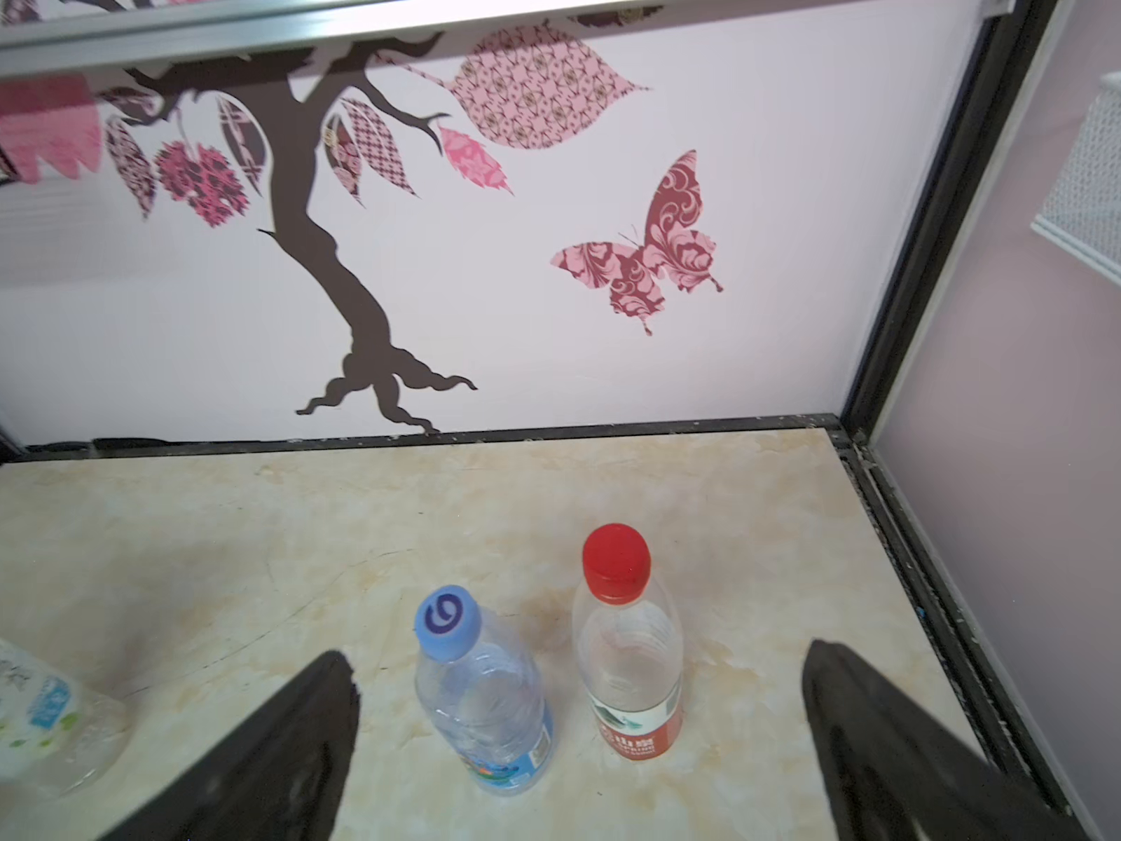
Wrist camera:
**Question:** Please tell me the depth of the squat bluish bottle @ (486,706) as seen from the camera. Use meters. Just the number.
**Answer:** 0.255

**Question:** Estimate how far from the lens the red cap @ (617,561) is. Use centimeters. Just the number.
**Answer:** 21.6

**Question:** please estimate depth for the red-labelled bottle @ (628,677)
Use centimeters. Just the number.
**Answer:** 25.4

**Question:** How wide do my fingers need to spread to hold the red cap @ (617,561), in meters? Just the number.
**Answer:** 0.031

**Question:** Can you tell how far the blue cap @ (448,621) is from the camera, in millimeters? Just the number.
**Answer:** 237

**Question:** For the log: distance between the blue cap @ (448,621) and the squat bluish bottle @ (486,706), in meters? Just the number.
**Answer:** 0.056

